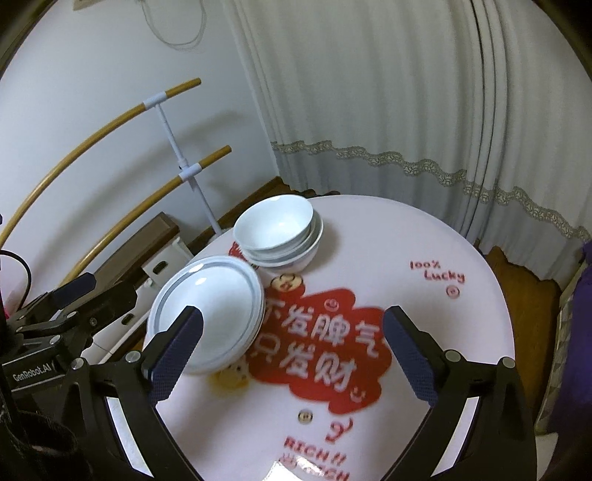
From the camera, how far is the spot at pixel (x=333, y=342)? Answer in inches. 10.7
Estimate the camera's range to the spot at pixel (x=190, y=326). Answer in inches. 3.7
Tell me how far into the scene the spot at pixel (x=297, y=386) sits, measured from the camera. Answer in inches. 9.5
